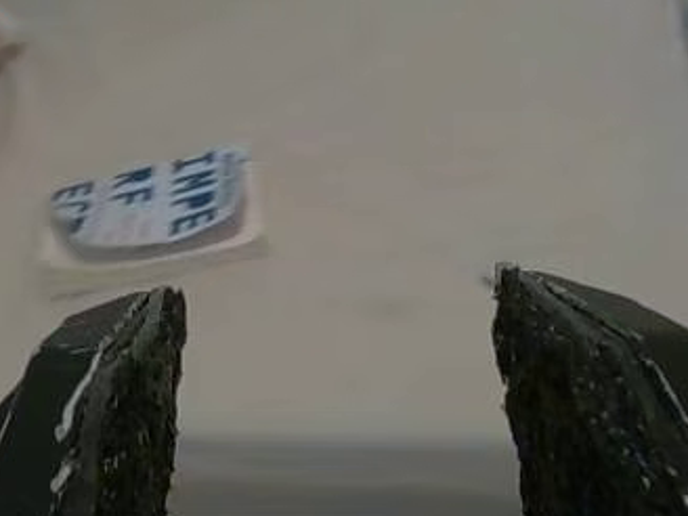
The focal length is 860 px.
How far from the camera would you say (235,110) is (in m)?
0.883

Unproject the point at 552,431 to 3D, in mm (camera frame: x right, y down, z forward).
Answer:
(21, 18, 92)

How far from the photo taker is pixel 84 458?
0.068 m

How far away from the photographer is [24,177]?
33.59 inches

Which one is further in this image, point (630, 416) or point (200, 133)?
point (200, 133)

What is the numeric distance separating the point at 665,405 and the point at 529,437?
2.9 centimetres

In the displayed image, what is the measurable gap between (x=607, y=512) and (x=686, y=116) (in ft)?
2.472

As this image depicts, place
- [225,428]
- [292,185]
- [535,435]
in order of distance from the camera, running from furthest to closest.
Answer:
[292,185] → [225,428] → [535,435]

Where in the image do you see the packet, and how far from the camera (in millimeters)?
(145, 200), 781 millimeters

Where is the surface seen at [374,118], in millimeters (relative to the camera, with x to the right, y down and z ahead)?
(28, -135, 839)

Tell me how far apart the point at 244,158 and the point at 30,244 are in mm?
214

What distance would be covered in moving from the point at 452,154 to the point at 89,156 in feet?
1.194

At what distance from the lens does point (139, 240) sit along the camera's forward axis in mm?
740

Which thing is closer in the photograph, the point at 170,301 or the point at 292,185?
the point at 170,301

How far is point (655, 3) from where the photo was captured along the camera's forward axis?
91.0 cm

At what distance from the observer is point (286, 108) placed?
2.863 feet

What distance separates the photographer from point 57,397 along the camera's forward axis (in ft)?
0.243

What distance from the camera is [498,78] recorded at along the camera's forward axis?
857 mm
